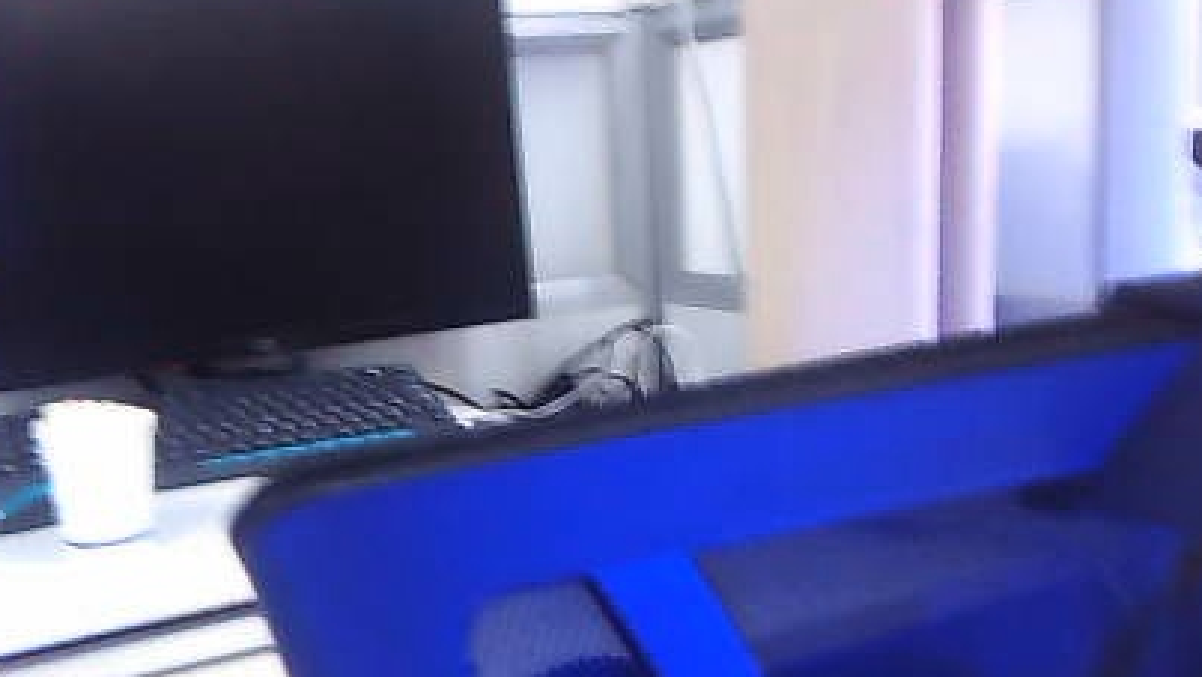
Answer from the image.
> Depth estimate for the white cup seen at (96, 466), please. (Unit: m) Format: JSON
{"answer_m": 0.924}
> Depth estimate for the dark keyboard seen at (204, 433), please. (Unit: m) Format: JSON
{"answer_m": 1.159}
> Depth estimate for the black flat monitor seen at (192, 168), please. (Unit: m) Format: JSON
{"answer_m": 1.215}
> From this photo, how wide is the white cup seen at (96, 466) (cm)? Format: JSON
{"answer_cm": 7.2}
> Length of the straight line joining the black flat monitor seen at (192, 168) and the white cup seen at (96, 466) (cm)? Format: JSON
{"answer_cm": 39.2}
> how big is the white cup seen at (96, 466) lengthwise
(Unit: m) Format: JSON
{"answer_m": 0.102}
